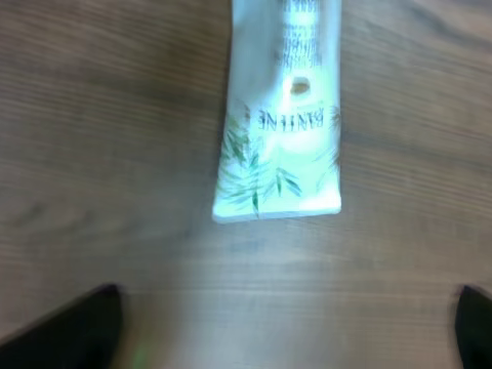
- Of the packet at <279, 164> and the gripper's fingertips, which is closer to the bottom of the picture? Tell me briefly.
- The gripper's fingertips are closer to the bottom edge than the packet at <279, 164>.
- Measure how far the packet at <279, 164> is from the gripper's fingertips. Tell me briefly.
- The straight-line distance between the gripper tips and the packet at <279, 164> is 0.083 m.
